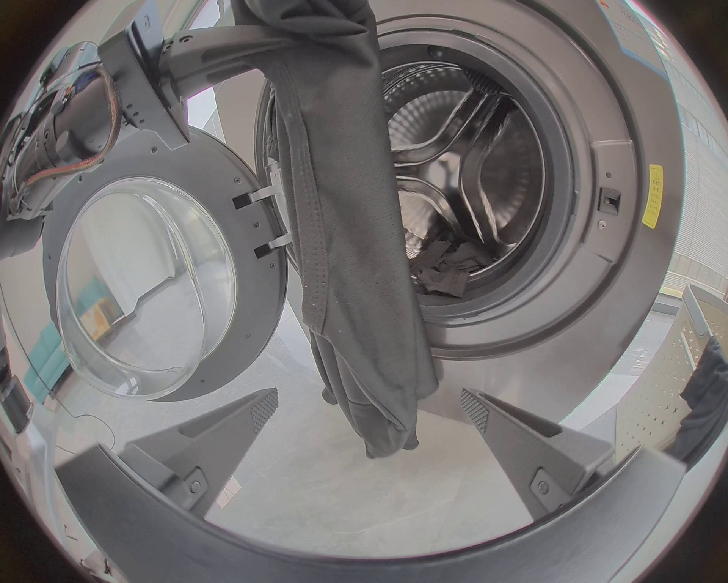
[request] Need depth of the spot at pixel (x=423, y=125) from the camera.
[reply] 0.335 m.
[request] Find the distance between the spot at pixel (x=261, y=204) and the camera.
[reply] 0.247 m.
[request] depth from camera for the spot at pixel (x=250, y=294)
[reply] 0.276 m.
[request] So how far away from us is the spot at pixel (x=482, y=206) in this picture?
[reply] 0.373 m.
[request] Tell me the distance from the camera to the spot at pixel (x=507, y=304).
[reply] 0.186 m.
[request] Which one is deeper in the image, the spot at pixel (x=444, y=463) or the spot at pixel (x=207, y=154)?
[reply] The spot at pixel (x=444, y=463).
